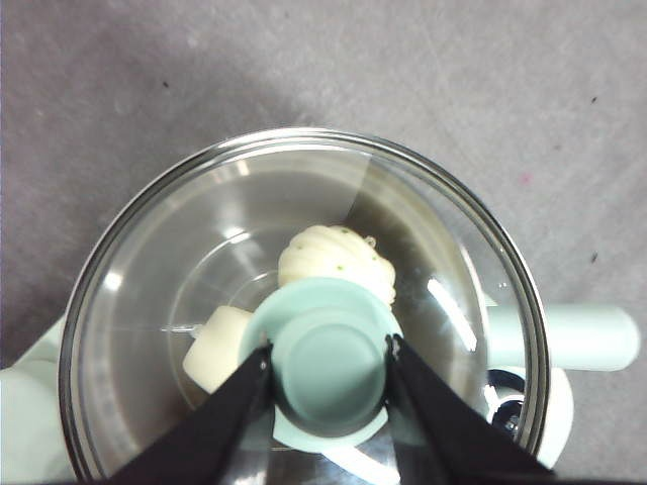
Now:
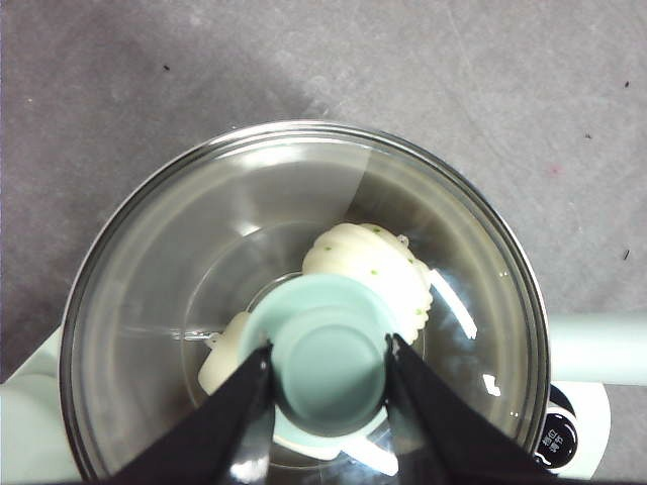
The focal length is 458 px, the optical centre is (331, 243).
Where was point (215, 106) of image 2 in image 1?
[210, 119]
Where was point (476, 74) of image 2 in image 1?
[452, 90]
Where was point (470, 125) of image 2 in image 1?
[446, 137]
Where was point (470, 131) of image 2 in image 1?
[446, 143]
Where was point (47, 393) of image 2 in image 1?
[46, 376]
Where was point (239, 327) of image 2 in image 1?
[221, 310]
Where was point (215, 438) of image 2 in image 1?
on the gripper
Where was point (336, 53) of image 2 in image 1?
[322, 71]
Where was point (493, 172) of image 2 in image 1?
[468, 180]
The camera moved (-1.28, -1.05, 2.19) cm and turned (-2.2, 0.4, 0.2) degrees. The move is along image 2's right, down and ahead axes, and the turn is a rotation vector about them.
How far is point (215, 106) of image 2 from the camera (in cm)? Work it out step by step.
Match in image 1: (210, 119)
Lens distortion: small
Without the rotation = (210, 119) rotated by (2.2, -0.4, -0.2) degrees = (205, 100)
Disparity in x = 205 - 215 = -10 px
Pixels from centre = 205 - 331 = -126 px
Depth = (focal length * move right - pixels from centre * move ahead) / disparity = (458 * (-1.28) - (-126) * 2.19) / (-10) = (-586.24 - (-275.94)) / (-10) = -310.3 / (-10) = 31.0 cm
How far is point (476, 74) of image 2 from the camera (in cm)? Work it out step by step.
Match in image 1: (452, 90)
Lens distortion: small
Without the rotation = (452, 90) rotated by (2.2, -0.4, -0.2) degrees = (450, 70)
Disparity in x = 450 - 476 = -26 px
Pixels from centre = 450 - 331 = 119 px
Depth = (focal length * move right - pixels from centre * move ahead) / disparity = (458 * (-1.28) - 119 * 2.19) / (-26) = (-586.24 - 260.61) / (-26) = -846.85 / (-26) = 32.6 cm
